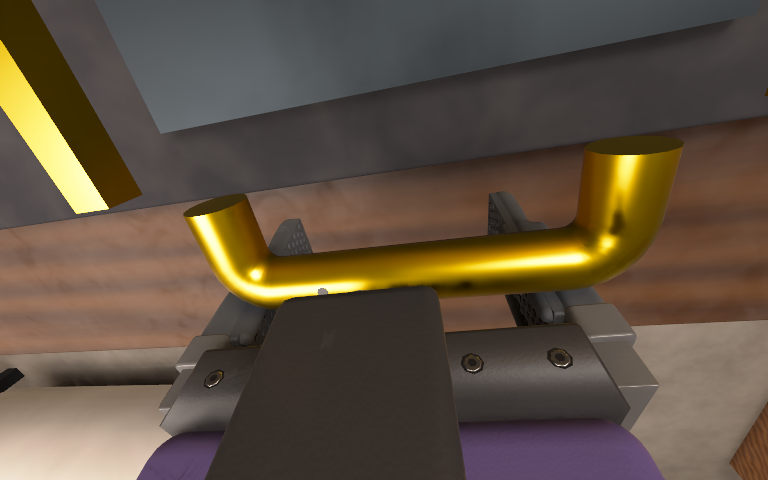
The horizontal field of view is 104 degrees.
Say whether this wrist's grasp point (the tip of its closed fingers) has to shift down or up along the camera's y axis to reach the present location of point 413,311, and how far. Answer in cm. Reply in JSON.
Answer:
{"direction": "down", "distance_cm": 1.8}

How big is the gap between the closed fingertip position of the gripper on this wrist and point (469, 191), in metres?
0.087

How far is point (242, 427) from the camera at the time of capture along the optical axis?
0.130 ft

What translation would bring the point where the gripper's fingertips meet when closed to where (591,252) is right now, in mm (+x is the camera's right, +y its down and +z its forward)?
(47, 9, -82)

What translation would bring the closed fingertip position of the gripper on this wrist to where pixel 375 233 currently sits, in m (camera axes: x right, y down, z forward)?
(-0.012, 0.001, 0.085)

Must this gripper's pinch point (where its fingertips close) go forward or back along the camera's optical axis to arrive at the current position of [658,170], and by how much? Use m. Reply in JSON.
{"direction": "back", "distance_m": 0.095}

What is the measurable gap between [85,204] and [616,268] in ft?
0.483

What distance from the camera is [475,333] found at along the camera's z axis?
0.070 m

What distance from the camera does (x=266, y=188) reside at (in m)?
0.215

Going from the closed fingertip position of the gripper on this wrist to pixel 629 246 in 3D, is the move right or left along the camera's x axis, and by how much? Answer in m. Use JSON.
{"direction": "right", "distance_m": 0.053}

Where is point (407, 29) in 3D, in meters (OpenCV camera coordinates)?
(0.012, -0.107, 0.153)

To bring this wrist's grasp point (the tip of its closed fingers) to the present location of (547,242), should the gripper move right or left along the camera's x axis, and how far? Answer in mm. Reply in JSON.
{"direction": "right", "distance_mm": 38}

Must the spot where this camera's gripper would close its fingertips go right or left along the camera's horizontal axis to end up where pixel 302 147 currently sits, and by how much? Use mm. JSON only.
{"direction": "left", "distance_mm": 59}

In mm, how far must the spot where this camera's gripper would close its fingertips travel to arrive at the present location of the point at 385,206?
75

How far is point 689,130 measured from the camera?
0.604ft

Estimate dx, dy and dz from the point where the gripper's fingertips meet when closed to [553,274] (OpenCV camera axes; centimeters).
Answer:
(3.9, 1.5, -8.0)

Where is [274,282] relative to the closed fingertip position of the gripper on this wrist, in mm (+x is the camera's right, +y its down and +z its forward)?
(-39, 19, -66)

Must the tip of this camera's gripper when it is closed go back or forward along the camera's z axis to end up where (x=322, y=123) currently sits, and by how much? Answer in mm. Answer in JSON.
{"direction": "forward", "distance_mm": 31}
